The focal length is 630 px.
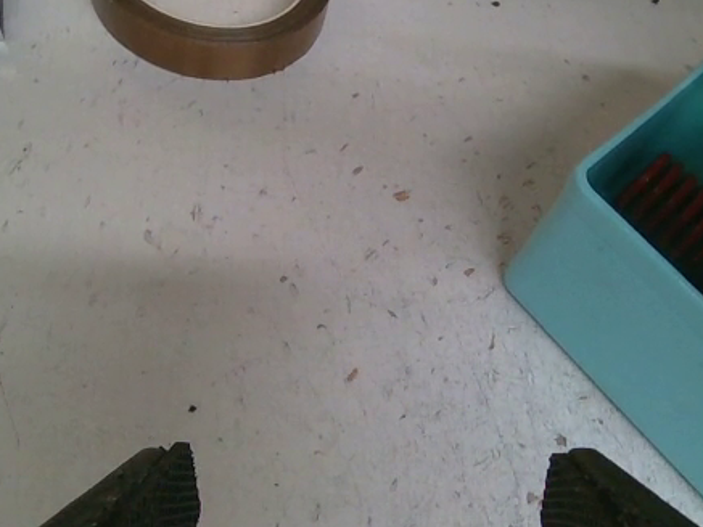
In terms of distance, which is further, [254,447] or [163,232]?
[163,232]

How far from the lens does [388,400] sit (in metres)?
0.211

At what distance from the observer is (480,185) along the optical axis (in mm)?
260

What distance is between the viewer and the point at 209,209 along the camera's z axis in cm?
22.8

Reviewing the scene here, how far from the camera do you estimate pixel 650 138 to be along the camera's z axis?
242 mm

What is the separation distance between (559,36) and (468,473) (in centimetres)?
22.5

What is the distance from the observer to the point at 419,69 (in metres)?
0.282

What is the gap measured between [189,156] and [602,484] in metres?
0.197

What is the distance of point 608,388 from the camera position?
22.0 cm

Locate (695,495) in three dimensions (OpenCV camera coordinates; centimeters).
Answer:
(12.5, 8.5, 22.2)

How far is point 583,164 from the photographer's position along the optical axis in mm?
183

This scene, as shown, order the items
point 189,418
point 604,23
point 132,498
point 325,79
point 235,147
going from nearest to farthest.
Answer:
point 132,498 < point 189,418 < point 235,147 < point 325,79 < point 604,23

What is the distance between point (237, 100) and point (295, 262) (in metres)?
0.074

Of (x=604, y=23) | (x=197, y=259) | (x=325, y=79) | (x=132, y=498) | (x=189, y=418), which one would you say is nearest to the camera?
(x=132, y=498)

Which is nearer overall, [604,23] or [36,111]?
[36,111]

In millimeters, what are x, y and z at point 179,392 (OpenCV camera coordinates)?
(-54, 40, 198)

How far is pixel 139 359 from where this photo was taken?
20.0cm

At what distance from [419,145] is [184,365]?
0.131 meters

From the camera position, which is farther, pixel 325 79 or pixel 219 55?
pixel 325 79

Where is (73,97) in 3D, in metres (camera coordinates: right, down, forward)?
(-0.104, -0.062, 0.236)

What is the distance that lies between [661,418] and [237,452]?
144 mm

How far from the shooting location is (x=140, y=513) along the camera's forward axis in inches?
2.92
